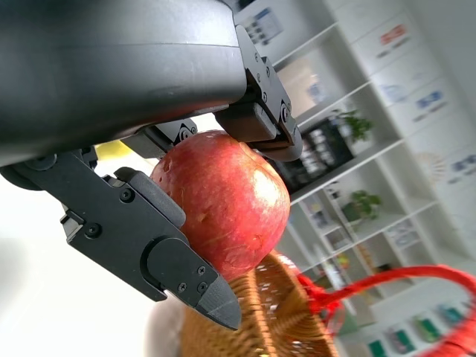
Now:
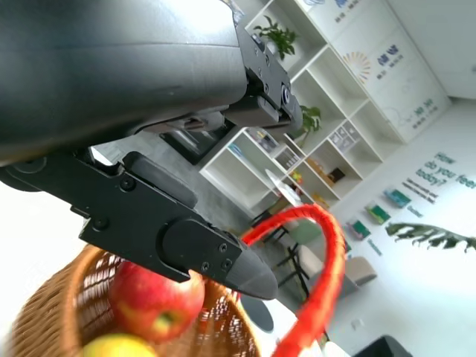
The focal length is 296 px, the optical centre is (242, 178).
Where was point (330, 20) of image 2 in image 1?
[408, 119]
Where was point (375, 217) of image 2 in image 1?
[425, 333]
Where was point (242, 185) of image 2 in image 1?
[284, 254]
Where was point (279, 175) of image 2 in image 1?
[325, 254]
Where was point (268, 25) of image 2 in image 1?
[345, 111]
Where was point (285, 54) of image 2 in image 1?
[358, 140]
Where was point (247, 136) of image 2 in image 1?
[301, 208]
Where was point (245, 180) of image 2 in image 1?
[288, 249]
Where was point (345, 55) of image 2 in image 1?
[418, 153]
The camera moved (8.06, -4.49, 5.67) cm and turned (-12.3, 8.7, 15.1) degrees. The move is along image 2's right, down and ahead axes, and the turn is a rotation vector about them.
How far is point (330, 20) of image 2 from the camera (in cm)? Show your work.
In image 1: (408, 119)
Lens distortion: small
Corrected for the turn = (408, 119) rotated by (12.3, -8.7, -15.1) degrees = (335, 19)
Parallax in x = 335 − 330 = 5 px, too small to triangulate
Depth ≈ 312.8 cm
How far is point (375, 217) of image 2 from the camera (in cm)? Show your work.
In image 1: (425, 333)
Lens distortion: small
Corrected for the turn = (425, 333) rotated by (12.3, -8.7, -15.1) degrees = (380, 212)
Parallax in x = 380 − 375 = 5 px, too small to triangulate
Depth ≈ 321.9 cm
